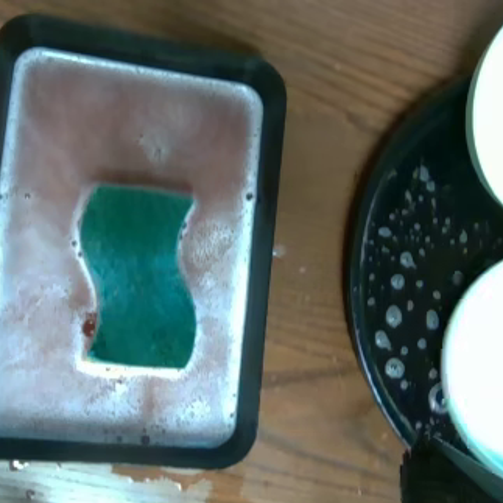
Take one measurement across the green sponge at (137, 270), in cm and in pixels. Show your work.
Real size ≈ 11.9 cm
Edges: (135, 188), (140, 365)
Apparent size = √((140 − 135)² + (365 − 188)²) = 177 px
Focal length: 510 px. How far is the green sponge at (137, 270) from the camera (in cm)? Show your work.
Distance from the camera = focal length × real size ÷ apparent size = 510 × 11.9 ÷ 177 = 34.3 cm
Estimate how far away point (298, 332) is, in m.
0.37
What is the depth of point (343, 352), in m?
0.38
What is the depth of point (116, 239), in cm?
33.7
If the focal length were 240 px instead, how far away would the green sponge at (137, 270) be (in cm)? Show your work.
Distance from the camera = focal length × real size ÷ apparent size = 240 × 11.9 ÷ 177 = 16.1 cm
